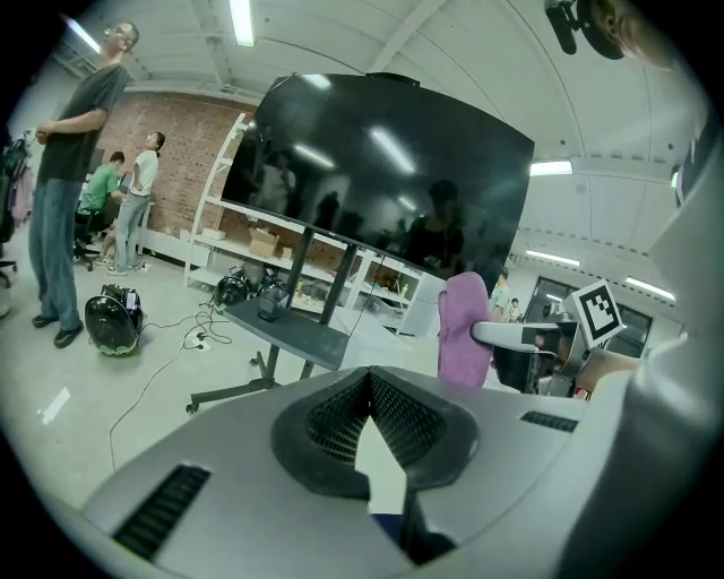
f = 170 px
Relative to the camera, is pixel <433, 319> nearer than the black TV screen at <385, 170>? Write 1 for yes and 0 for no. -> 0
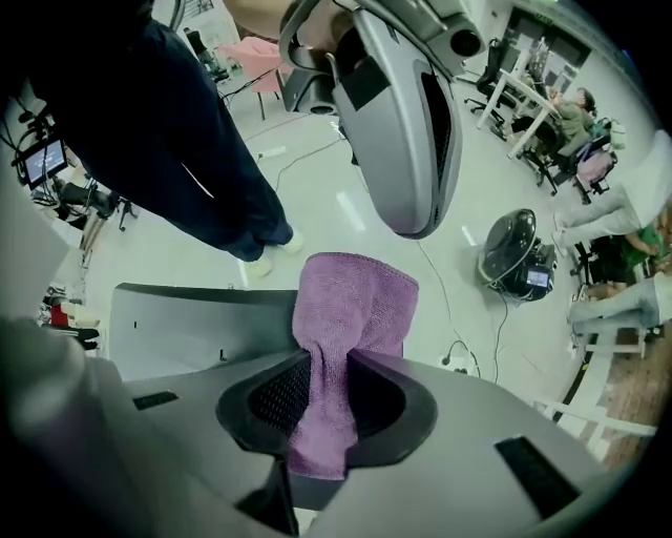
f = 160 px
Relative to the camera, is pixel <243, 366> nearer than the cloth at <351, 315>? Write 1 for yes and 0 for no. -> 1
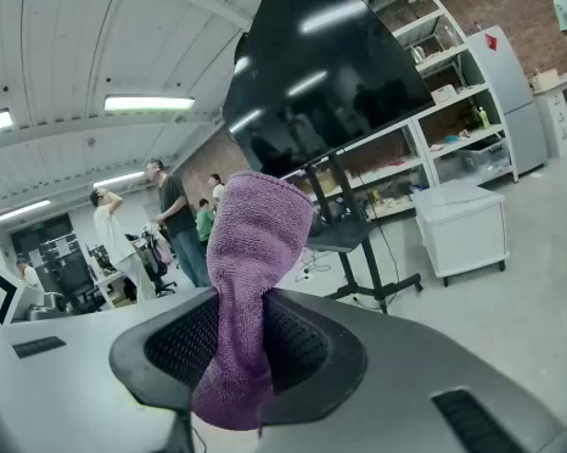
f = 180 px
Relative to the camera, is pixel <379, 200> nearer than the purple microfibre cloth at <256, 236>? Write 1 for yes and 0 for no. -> 0
